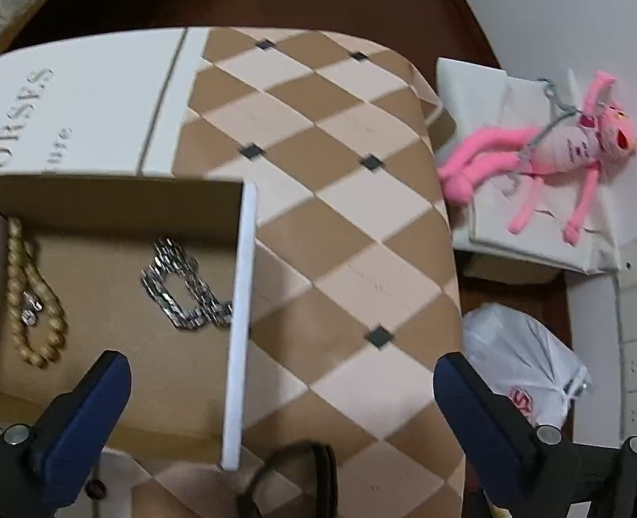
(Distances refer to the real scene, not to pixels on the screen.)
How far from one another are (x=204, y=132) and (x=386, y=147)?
12.9 cm

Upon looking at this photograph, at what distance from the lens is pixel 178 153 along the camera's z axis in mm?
231

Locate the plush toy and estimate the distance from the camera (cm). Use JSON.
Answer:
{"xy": [580, 146], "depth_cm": 51.4}

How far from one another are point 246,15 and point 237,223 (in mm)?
1026

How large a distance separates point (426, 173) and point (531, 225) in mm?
416

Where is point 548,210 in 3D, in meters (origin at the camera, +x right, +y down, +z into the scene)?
(0.423, -0.084, 0.586)

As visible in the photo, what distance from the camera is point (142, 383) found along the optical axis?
0.178 meters

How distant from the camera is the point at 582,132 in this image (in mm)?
511

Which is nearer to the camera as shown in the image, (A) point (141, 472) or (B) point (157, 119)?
(A) point (141, 472)

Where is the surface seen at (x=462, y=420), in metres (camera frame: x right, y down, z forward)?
(0.039, 0.043, 0.088)

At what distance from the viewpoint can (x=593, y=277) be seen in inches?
22.99

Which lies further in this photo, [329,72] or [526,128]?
[526,128]

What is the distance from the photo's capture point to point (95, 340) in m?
0.180

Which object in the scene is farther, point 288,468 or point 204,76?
point 204,76

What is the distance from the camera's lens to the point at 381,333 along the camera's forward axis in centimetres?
21.0

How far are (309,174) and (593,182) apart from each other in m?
0.577

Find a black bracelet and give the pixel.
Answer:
(290, 510)

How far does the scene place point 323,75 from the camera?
27.5 centimetres

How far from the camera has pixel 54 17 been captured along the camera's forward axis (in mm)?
819
